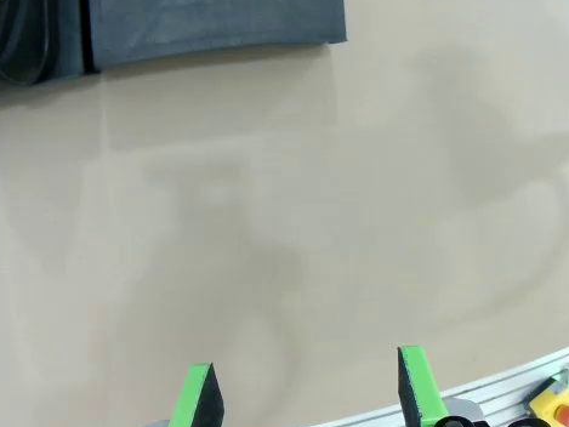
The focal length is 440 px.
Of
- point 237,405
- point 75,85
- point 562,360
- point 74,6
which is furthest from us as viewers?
point 562,360

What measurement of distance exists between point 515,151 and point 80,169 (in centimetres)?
46.6

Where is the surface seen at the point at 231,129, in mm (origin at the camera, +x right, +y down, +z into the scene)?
(-50, -79, 408)

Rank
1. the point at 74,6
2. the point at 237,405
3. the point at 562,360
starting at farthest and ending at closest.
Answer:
the point at 562,360, the point at 237,405, the point at 74,6

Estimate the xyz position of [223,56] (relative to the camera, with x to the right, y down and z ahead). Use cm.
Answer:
(-5.9, -15.1, 40.4)

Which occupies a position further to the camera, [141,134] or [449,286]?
[449,286]

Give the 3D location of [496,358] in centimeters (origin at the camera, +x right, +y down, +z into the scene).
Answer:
(25.7, 17.2, 46.9)

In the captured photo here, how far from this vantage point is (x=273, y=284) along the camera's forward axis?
420 millimetres

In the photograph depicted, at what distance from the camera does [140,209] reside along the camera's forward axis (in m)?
0.396

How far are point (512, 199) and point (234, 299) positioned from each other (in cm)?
33.1

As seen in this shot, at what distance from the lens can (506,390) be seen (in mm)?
631

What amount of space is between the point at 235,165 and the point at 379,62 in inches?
7.14

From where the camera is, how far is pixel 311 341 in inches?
16.85

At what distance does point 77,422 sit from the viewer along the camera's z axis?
388 millimetres

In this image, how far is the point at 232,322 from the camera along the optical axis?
41.4cm

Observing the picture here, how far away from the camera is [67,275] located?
1.264 ft

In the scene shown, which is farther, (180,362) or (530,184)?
(530,184)

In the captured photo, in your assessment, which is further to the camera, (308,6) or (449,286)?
(449,286)

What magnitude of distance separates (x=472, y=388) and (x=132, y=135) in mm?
606

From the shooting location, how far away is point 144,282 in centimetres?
39.9

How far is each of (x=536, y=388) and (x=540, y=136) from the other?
458mm

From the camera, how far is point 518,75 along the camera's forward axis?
0.462 metres

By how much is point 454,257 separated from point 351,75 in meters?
0.222
